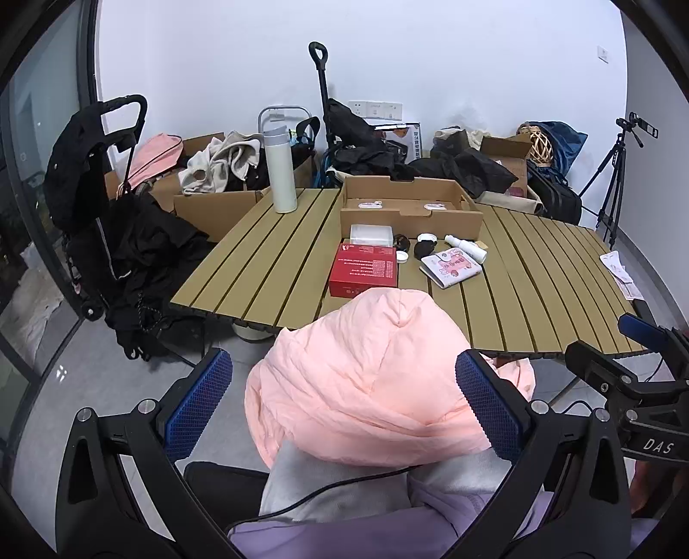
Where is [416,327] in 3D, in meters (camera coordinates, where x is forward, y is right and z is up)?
(0.261, 0.076, -0.056)

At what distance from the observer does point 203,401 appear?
0.08 metres

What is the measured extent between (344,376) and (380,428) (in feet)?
0.23

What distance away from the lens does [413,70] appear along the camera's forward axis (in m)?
0.89

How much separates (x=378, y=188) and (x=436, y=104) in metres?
0.69

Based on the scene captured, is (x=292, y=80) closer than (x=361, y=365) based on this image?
No

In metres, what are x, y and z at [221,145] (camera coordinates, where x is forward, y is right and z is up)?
(0.819, -0.439, 0.469)

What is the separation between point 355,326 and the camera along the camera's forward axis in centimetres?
30.4

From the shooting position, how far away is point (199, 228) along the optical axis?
2.899 feet

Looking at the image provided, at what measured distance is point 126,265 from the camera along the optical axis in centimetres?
66.6

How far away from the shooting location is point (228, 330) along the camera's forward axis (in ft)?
3.29

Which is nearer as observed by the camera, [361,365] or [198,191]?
[361,365]

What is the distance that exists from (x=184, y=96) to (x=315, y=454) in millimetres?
1730

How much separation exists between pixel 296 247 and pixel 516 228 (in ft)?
1.85

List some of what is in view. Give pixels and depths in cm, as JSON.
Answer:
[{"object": "pink padded jacket", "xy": [370, 370], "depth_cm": 26.3}]

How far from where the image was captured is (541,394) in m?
0.69

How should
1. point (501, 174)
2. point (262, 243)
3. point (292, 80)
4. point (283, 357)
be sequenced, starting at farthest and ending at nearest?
point (292, 80), point (501, 174), point (262, 243), point (283, 357)

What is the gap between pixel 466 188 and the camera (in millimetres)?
694
